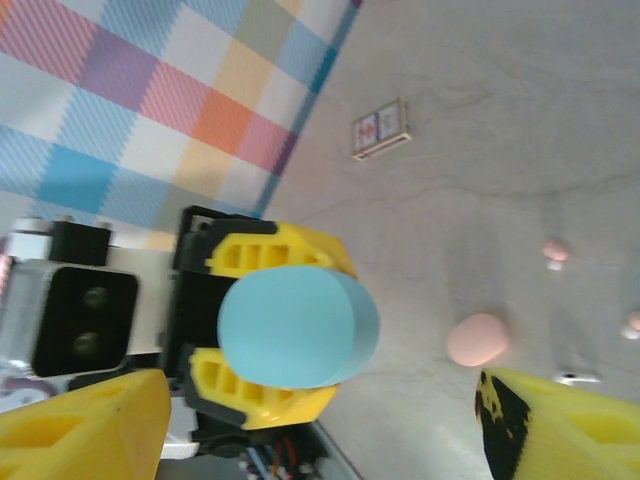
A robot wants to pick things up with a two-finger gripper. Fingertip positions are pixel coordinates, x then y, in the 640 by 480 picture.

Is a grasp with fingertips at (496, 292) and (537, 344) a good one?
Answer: No

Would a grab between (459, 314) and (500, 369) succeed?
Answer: Yes

